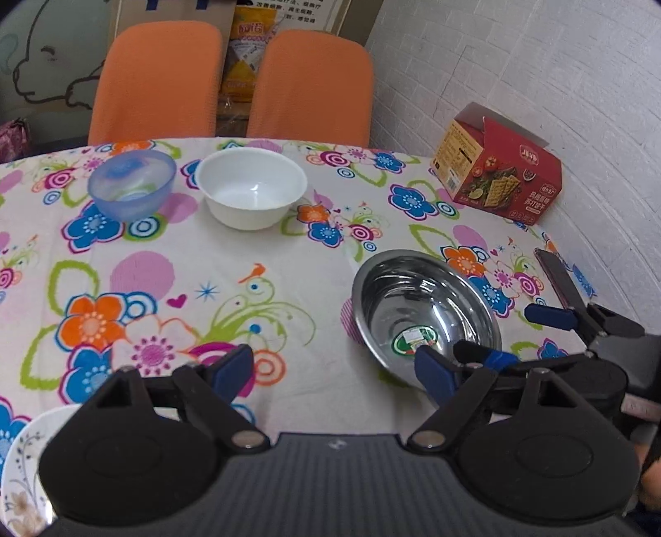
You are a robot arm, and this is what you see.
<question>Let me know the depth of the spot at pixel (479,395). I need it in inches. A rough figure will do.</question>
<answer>3</answer>
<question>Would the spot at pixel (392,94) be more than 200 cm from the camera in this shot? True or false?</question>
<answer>false</answer>
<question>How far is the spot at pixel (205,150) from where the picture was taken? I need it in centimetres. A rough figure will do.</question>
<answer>38</answer>
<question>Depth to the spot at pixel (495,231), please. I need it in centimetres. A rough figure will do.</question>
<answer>48</answer>
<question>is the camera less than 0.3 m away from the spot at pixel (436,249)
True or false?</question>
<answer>false</answer>
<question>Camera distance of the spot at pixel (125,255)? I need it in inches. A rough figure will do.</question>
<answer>9</answer>
